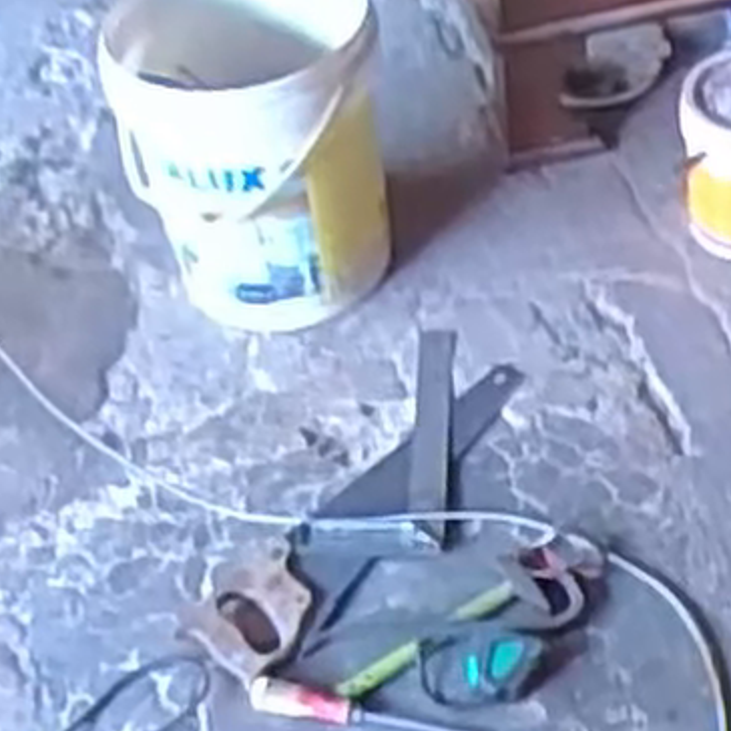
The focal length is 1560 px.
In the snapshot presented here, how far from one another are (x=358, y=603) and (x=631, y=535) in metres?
0.304

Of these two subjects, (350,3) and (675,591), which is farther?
(350,3)

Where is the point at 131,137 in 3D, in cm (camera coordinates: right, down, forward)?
(-26.0, -25.4, 180.1)

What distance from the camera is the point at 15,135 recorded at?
2270 millimetres

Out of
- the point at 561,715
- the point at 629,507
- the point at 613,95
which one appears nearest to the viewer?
the point at 561,715

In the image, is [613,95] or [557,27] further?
[613,95]

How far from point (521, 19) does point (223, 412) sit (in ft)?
2.004

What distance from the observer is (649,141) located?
2.053 meters

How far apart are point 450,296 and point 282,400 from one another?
247 millimetres

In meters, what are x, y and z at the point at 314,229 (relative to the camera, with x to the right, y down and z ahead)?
(-0.057, -0.155, 1.820)

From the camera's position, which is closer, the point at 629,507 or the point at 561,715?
the point at 561,715

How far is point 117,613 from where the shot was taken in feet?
5.438

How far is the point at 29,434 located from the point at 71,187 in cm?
48.1

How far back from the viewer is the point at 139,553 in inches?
67.45

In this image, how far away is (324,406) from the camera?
185.3 cm

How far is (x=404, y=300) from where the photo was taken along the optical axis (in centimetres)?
193.3

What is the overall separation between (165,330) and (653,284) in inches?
23.86

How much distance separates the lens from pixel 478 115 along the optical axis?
87.26 inches

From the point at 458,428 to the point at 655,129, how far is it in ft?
1.767

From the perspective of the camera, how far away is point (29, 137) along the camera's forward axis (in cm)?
227.8

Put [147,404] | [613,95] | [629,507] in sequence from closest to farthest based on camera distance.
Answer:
[629,507] < [147,404] < [613,95]

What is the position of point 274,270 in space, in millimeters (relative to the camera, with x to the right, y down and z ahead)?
(-105, -110, 1852)

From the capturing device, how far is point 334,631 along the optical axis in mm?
1582
